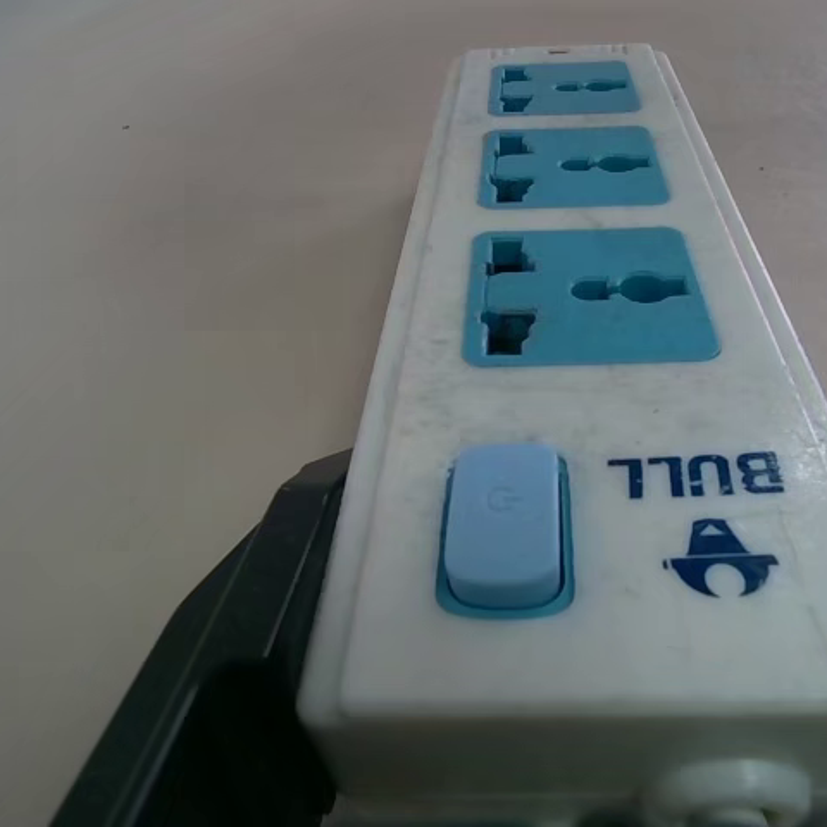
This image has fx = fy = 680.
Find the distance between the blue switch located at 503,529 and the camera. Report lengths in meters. 0.065 meters.
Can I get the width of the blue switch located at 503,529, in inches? 0.5 inches.
